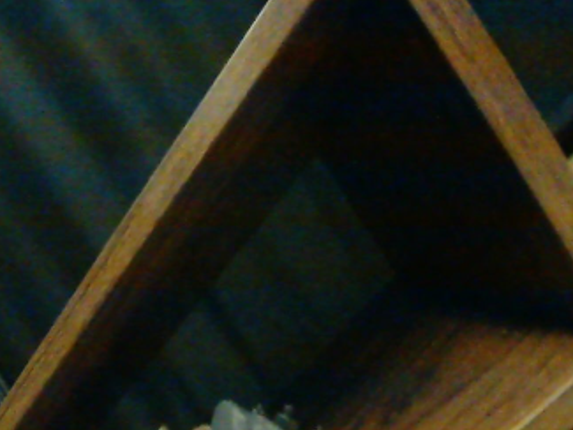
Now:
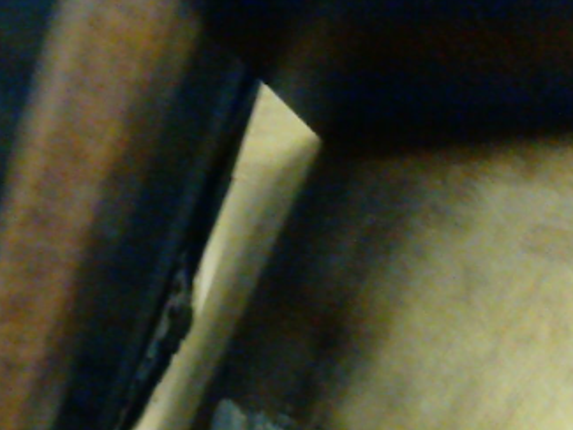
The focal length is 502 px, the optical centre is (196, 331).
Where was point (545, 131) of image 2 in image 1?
out of view
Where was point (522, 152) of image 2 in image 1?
out of view
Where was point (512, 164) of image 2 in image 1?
out of view
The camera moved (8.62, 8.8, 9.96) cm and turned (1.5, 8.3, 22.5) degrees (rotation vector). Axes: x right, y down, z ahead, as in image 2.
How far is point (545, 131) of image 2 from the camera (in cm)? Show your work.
Match in image 1: out of view, so can't triangulate
Depth ≈ 15.1 cm
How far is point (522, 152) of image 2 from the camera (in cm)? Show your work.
Match in image 1: out of view, so can't triangulate
Depth ≈ 15.6 cm
